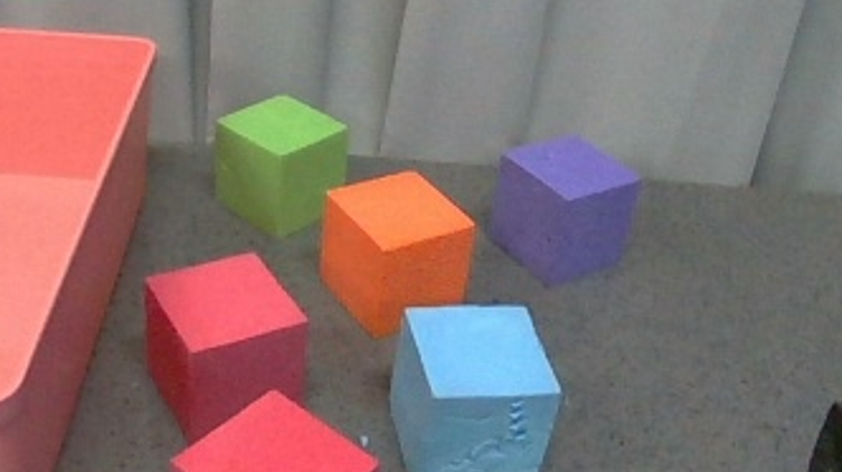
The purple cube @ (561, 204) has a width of 8.0 cm.
